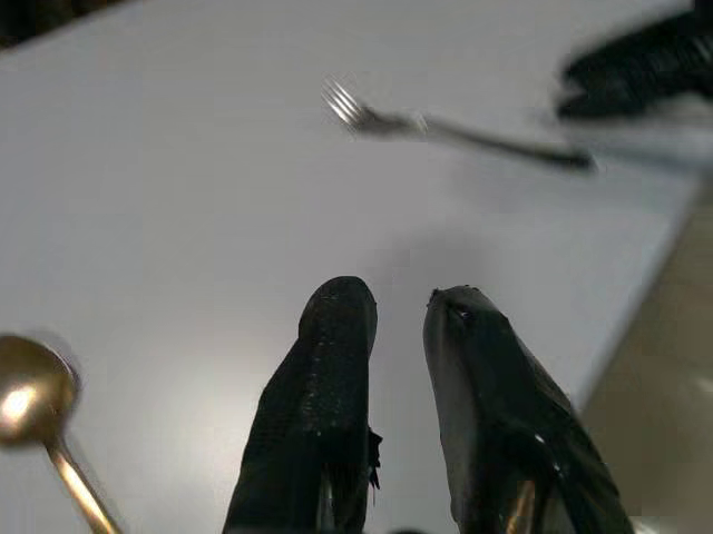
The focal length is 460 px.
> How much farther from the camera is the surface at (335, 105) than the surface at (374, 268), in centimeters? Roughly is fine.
around 9 cm
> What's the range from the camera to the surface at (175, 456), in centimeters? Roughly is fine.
around 18 cm
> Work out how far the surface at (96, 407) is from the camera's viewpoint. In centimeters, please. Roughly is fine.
around 20 cm
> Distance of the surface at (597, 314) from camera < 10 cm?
nope
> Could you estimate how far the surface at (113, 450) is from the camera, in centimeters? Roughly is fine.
around 19 cm
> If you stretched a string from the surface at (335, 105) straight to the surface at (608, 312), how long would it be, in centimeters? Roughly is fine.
around 22 cm
